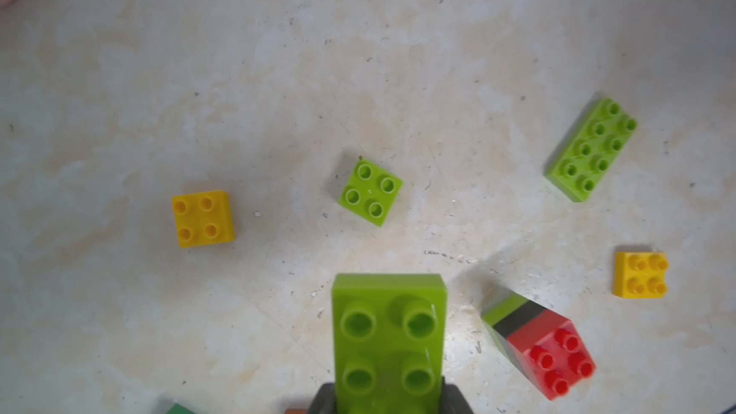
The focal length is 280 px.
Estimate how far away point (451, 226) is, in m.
0.199
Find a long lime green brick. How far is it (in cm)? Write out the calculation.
Pixel: (606, 130)
Edge pixels: (573, 136), (612, 163)
Size in pixels = √((612 − 573)² + (163 − 136)²) = 47 px
Actual size ≈ 3.1 cm
Distance from the camera = focal length × actual size ÷ size in pixels = 280 × 3.1 ÷ 47 = 18.5 cm
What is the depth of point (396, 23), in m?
0.188
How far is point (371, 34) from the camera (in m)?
0.188
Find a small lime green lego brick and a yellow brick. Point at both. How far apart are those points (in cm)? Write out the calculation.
Small lime green lego brick: pixel (372, 190), depth ≈ 17.6 cm
Yellow brick: pixel (202, 213), depth ≈ 17.8 cm
Offset in the image plane ≈ 10.7 cm
Depth offset = 17.8 − 17.6 = 0.2 cm
Distance = √(offset in the image plane² + depth offset²) = √(10.7² + 0.2²) = 10.7 cm
